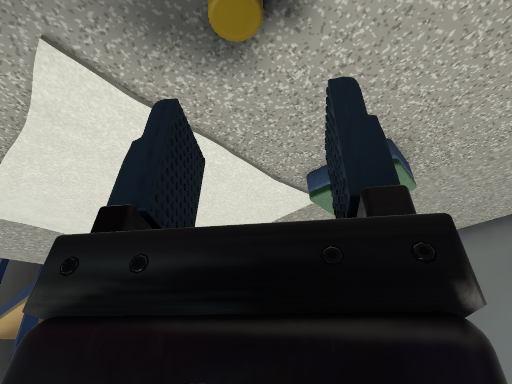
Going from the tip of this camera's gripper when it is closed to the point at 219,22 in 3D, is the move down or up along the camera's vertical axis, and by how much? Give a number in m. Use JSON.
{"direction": "up", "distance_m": 0.067}

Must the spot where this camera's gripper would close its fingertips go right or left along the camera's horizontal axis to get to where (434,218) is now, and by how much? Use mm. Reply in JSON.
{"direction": "right", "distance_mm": 37}

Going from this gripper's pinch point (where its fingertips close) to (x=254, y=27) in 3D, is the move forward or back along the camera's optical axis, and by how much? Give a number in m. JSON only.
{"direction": "forward", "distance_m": 0.045}

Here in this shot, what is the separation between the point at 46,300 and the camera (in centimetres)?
6.7

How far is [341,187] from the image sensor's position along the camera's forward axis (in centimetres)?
8.9

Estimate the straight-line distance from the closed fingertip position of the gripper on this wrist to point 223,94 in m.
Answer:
0.116

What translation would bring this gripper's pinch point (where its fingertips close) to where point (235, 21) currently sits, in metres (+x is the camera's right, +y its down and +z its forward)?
(-0.012, -0.068, 0.042)

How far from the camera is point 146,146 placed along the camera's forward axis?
10.2 cm

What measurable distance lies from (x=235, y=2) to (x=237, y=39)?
21 millimetres

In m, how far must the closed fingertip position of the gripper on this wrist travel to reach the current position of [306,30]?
0.101

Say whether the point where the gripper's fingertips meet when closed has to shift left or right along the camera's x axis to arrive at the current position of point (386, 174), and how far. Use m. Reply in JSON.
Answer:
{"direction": "right", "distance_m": 0.034}

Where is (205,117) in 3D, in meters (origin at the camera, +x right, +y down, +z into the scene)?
(-0.042, -0.062, 0.251)

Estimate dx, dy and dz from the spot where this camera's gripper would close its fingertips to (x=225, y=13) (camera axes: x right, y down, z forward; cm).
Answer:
(-1.8, -7.0, 3.8)

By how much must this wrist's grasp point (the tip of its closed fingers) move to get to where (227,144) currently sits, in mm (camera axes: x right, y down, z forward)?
(-28, -16, 155)

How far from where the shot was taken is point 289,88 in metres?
0.229

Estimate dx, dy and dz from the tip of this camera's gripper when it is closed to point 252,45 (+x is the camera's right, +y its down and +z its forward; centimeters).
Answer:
(-0.3, -6.8, 6.9)

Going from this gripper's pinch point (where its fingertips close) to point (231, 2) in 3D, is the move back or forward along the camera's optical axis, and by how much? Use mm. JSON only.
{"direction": "forward", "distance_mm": 33}

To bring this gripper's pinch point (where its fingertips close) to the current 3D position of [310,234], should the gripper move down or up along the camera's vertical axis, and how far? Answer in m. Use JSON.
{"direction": "down", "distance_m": 0.038}

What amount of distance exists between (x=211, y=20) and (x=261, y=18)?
28mm
